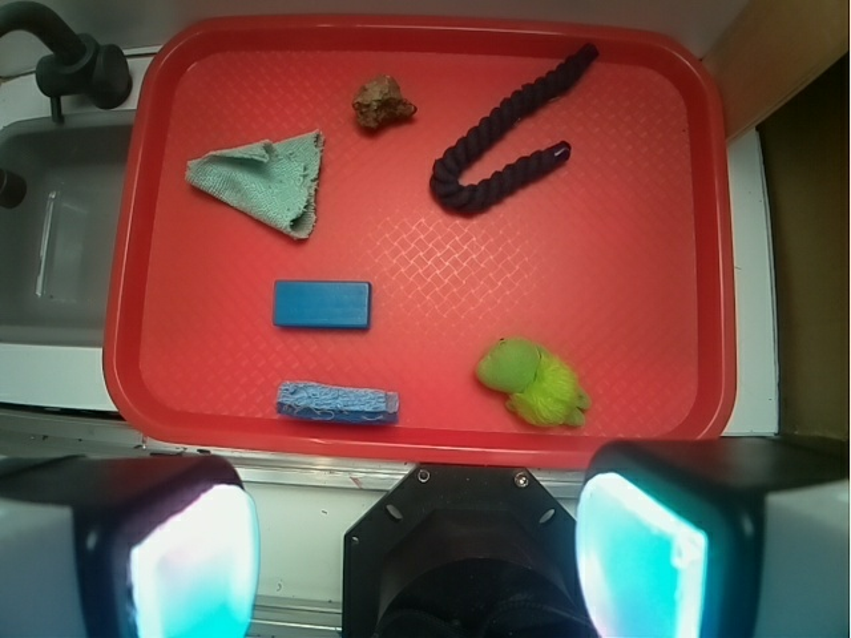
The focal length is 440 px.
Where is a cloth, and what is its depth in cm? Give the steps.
Location: (266, 176)
Edge pixels: (187, 172), (316, 186)
Apparent span = √((316 - 187)² + (186 - 172)²) = 130 px
Real span ≈ 9.0 cm
Distance = focal length · real span / apparent span = 440 · 9.0 / 130 = 30.5 cm
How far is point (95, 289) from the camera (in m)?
0.31
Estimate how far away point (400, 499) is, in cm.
26.5
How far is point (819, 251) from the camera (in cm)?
25.2
